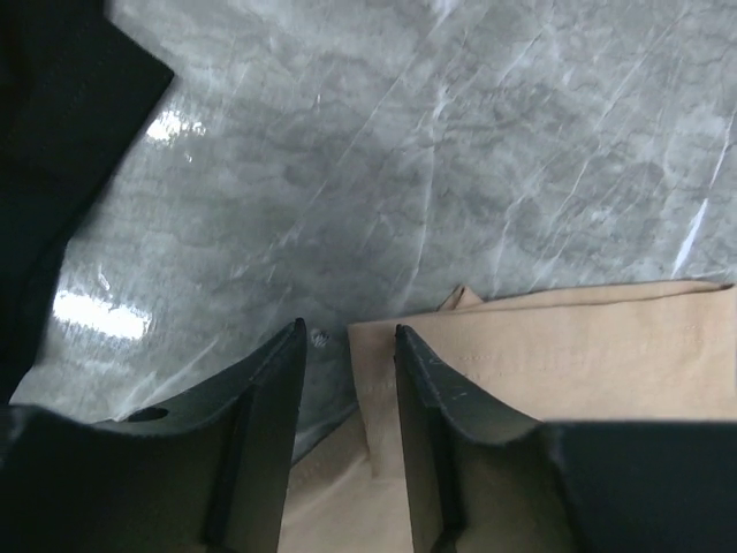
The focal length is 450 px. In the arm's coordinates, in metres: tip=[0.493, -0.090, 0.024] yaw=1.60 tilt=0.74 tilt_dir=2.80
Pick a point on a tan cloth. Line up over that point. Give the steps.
Tan cloth: at (640, 350)
Where the gripper would land: (342, 325)
Offset right in the image ≈ 0.132 m
Offset up in the image ≈ -0.022 m
Image right, in the arm's axes = (cos(yaw), sin(yaw)) = (cos(1.60), sin(1.60)) = (-0.029, 1.000)
Image up, in the arm's axes = (-sin(yaw), cos(yaw)) = (-1.000, -0.029)
Move = offset right × image right + offset up × image up = 0.132 × (-0.029, 1.000) + (-0.022) × (-1.000, -0.029) = (0.018, 0.133) m
Goal = tip + move = (0.493, -0.090) + (0.018, 0.133) = (0.511, 0.043) m
Length of the move = √(0.018² + 0.133²) = 0.134 m
Lined up before the move (within 0.02 m)? 0.134 ≥ 0.02, so no
